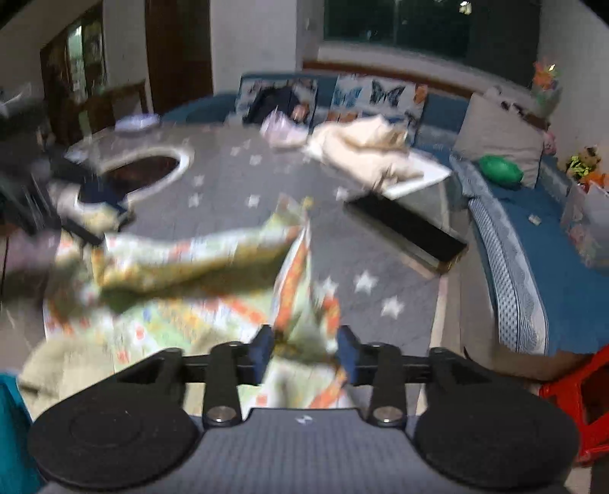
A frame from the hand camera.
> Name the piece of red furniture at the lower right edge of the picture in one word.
Stool
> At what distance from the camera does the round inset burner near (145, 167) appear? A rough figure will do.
511 millimetres
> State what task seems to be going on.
The gripper seems to be handling or folding cloth on the star-patterned surface.
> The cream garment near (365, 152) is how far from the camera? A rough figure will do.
477 millimetres
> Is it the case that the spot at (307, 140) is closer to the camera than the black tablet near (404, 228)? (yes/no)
no
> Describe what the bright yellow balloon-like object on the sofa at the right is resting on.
The balloon-like object is green, not yellow, and it rests on the blue sofa near a cushion.
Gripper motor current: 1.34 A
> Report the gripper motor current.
The gripper motor current is 1.34 A.
